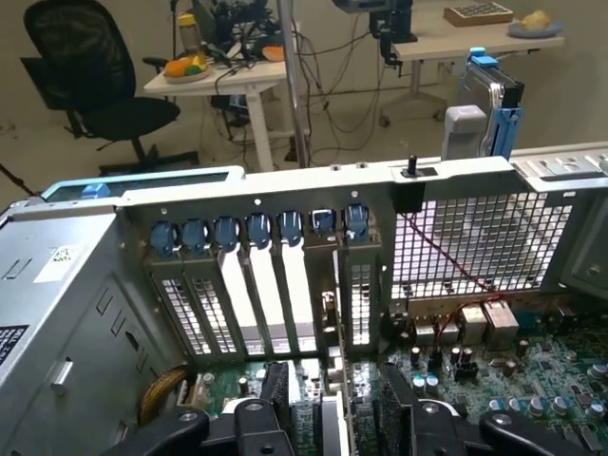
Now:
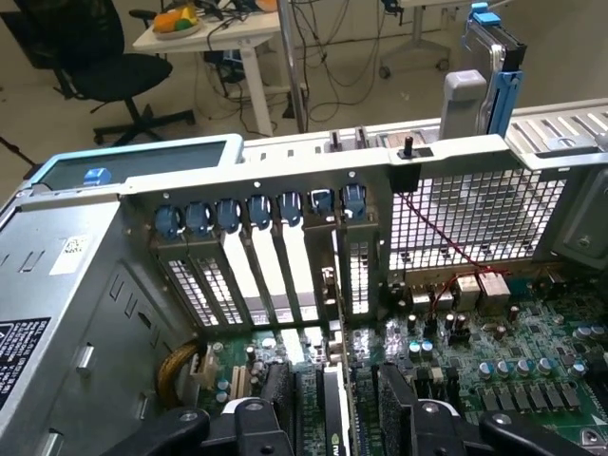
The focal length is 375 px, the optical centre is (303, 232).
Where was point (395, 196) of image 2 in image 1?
[398, 217]
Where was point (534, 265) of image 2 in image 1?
[542, 297]
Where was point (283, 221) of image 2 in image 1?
[283, 241]
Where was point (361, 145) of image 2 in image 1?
hidden
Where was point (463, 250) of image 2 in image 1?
[468, 279]
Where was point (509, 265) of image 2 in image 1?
[516, 296]
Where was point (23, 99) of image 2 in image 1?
[34, 137]
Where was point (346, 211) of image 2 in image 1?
[348, 232]
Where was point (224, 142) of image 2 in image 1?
[226, 174]
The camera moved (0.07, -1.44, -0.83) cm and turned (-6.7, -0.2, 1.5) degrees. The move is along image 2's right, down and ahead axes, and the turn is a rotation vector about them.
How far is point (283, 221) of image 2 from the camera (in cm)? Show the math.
Match in image 1: (283, 241)
Lens distortion: small
Without the rotation = (283, 241) rotated by (6.7, 0.2, -1.5) degrees = (284, 198)
Disparity in y = 198 - 221 = -23 px
Pixels from centre = 198 - 232 = -34 px
Depth = (focal length * move down - pixels from centre * move ahead) / disparity = (375 * (-1.44) - (-34) * (-0.83)) / (-23) = (-540 - 28.22) / (-23) = -568.22 / (-23) = 24.7 cm
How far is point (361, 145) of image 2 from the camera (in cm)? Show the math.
Match in image 1: hidden, so can't triangulate
Estimated depth: about 48.9 cm
